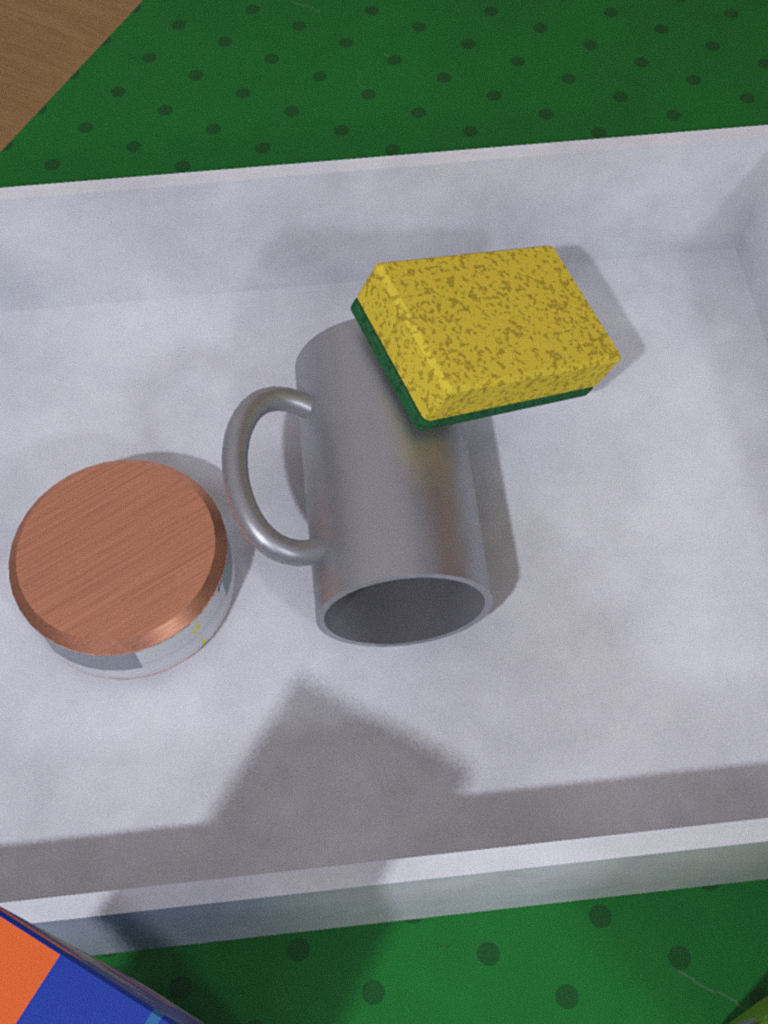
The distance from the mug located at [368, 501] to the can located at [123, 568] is 10.0 cm.
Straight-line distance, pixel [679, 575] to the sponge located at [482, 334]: 13.4 cm.
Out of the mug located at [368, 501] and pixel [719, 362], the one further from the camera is pixel [719, 362].
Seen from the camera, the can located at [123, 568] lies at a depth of 43.3 cm.
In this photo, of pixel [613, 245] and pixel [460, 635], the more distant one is pixel [613, 245].
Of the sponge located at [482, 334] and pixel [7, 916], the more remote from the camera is the sponge located at [482, 334].
